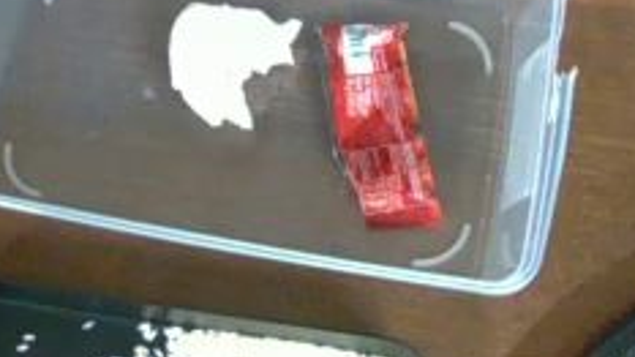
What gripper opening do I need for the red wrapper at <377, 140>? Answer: Approx. 4.8cm.
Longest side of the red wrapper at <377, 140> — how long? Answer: Approx. 11.8cm.
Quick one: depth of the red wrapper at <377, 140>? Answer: Approx. 49.8cm.
